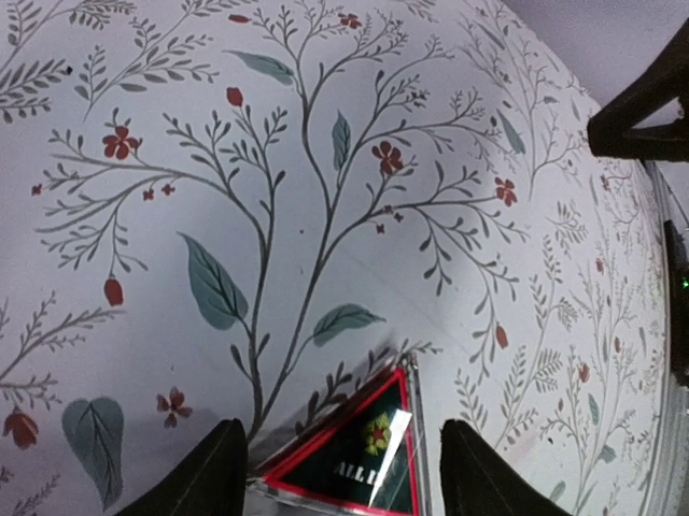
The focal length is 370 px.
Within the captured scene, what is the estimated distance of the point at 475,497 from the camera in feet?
0.216

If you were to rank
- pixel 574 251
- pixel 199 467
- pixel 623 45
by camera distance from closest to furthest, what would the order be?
pixel 199 467 → pixel 574 251 → pixel 623 45

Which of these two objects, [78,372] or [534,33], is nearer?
[78,372]

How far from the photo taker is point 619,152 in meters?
0.111

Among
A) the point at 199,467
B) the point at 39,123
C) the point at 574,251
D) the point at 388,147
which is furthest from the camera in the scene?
the point at 574,251

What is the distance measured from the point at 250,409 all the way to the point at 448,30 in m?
0.254

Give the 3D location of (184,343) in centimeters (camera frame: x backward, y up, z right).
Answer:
(-9.9, -2.6, -4.6)

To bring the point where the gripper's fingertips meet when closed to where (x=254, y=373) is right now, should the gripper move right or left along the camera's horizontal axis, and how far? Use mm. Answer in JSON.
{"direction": "left", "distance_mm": 27}

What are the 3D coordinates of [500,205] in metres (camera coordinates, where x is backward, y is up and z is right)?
(-0.177, 0.025, 0.082)

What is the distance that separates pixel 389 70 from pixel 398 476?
182 millimetres

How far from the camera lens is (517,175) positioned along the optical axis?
193 millimetres

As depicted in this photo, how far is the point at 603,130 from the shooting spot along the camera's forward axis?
107mm

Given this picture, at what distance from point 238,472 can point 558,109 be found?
327 mm

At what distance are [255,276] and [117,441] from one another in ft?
0.220

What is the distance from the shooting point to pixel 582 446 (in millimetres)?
160

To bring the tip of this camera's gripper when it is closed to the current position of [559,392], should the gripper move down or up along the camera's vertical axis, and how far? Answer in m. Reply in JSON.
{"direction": "down", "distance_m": 0.022}

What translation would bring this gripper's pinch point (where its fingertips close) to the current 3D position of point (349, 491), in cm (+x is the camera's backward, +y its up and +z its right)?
(-0.4, -2.3, 0.2)

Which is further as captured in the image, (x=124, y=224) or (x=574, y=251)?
(x=574, y=251)

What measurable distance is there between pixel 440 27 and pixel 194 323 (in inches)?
9.30

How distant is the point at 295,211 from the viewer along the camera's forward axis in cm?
12.7

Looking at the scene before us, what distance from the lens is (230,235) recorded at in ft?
0.375

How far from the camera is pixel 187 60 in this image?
4.94 inches

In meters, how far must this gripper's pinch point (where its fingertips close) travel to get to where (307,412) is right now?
0.018

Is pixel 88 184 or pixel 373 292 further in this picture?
pixel 373 292

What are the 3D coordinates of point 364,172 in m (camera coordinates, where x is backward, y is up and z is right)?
(-0.145, 0.032, 0.009)

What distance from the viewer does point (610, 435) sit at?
0.175m
